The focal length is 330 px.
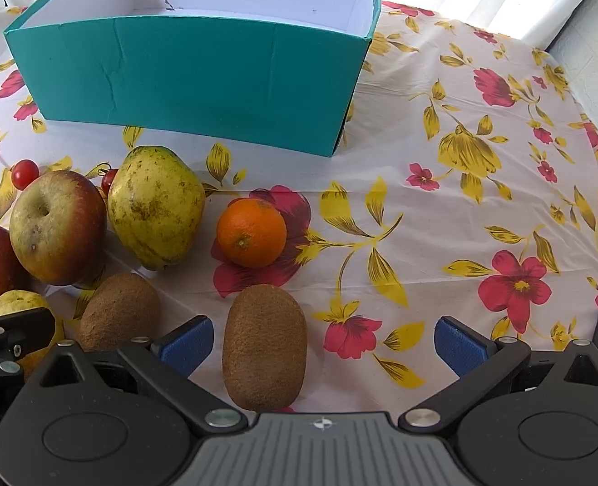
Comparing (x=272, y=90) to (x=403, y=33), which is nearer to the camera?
(x=272, y=90)

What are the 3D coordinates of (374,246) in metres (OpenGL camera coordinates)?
(0.052, -0.002, -0.230)

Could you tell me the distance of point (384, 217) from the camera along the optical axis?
240mm

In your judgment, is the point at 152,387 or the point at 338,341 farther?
the point at 338,341

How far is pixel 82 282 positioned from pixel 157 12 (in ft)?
1.12

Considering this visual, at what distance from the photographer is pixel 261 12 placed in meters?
0.33

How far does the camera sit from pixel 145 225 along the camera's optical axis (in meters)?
0.17

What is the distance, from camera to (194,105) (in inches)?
8.62

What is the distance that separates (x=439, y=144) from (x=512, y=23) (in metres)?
0.38

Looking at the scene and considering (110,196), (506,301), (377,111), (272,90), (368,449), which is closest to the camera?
(368,449)

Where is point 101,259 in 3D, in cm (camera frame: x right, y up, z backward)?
(-12.4, -1.1, -18.6)

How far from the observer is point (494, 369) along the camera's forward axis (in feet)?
0.22

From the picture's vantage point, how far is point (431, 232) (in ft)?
0.79

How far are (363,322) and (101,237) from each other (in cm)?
17.0

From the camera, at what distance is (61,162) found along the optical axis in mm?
227

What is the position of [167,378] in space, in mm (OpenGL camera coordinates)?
(-31, -31, -70)

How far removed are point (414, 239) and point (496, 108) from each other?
228mm

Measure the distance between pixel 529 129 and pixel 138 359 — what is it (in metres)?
0.43

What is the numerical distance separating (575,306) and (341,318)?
0.751 feet

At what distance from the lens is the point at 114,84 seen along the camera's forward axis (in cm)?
20.2

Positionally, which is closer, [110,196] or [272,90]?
[110,196]

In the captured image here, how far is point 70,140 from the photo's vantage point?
236 millimetres

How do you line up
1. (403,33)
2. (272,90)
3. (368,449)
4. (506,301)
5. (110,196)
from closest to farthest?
(368,449), (110,196), (272,90), (506,301), (403,33)
